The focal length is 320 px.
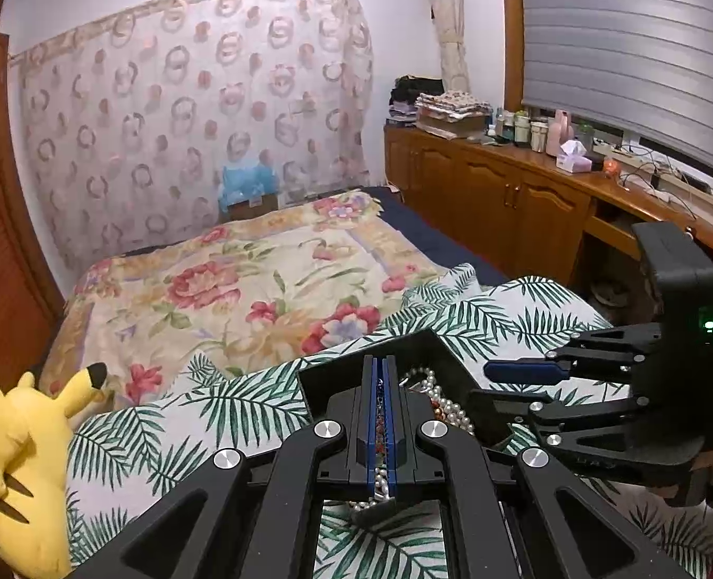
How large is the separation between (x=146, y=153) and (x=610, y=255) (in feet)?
8.32

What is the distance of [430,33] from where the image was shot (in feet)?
5.62

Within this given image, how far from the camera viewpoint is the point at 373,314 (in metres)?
0.79

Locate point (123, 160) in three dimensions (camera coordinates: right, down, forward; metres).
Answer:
(-1.379, -0.740, 1.408)

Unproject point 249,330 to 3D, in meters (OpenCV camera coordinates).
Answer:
(-0.269, 0.104, 0.778)

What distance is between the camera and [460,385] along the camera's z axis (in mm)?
253

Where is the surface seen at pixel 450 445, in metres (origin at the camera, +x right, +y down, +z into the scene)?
(0.023, 0.040, 0.072)

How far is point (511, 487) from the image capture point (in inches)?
2.40

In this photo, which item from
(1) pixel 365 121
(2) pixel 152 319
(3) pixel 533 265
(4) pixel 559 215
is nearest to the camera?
(2) pixel 152 319

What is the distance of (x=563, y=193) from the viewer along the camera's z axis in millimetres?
1049

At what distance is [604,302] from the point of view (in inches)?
45.81

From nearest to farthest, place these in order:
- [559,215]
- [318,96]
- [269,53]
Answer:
[559,215] → [269,53] → [318,96]

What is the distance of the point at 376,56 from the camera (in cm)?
172.6

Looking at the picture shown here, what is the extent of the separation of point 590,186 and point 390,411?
1.27 m

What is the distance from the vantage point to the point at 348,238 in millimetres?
1167

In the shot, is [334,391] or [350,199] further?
[350,199]

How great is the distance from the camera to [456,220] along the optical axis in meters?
1.72

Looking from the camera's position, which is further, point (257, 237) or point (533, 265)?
point (533, 265)

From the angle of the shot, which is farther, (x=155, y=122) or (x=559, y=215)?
(x=155, y=122)

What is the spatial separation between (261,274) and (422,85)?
160.6 cm

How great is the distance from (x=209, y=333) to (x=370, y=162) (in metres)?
1.76

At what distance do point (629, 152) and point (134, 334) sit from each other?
2.12 m

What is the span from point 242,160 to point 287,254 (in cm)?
106.8
